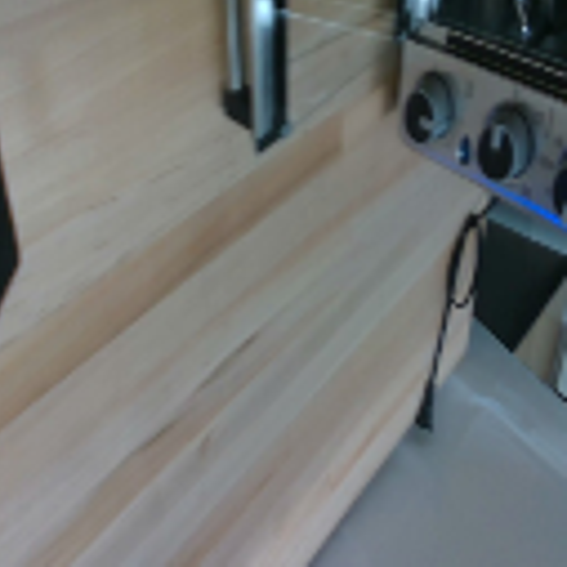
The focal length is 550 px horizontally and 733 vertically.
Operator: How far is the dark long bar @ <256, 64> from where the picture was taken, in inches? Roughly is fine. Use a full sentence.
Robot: Measured from the camera, the dark long bar @ <256, 64> is 13 in away.
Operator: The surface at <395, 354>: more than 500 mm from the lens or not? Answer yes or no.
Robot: Yes.
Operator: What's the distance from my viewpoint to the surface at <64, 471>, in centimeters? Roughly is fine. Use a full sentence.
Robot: The distance between the lens and the surface at <64, 471> is 37 cm.
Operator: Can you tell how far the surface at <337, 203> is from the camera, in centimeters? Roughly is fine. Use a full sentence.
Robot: From the lens, the surface at <337, 203> is about 49 cm away.
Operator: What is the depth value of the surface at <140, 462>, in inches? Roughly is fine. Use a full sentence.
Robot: From the viewpoint of this photo, the surface at <140, 462> is 16 in away.
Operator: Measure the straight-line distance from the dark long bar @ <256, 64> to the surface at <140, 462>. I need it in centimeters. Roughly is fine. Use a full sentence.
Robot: The distance of the dark long bar @ <256, 64> from the surface at <140, 462> is about 23 cm.
